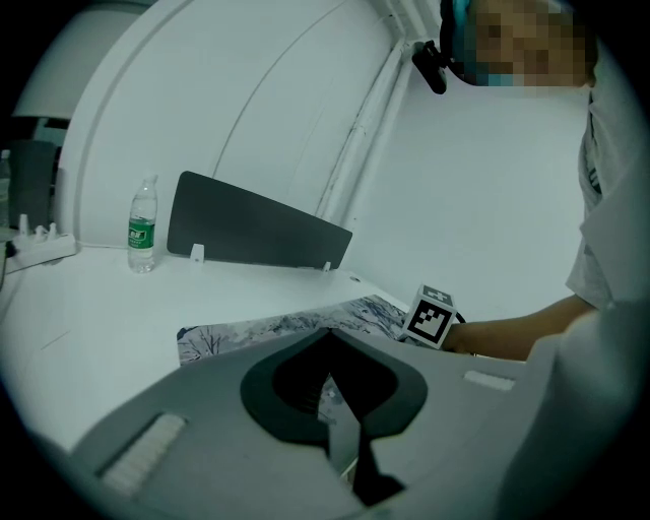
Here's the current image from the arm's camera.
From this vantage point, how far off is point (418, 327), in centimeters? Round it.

20 cm

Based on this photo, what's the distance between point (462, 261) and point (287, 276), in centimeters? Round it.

89 cm

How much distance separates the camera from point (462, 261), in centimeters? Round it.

67 cm

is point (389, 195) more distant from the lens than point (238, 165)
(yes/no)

Yes

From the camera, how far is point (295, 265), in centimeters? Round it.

68 cm

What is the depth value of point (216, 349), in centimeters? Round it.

19 cm

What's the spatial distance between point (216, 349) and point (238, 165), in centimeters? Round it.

57 cm

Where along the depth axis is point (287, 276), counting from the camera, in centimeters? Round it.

58 cm

